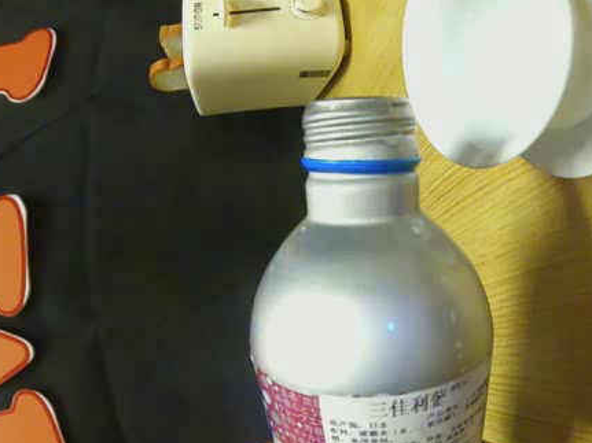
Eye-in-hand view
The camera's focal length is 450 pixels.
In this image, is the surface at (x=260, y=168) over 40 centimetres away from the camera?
yes
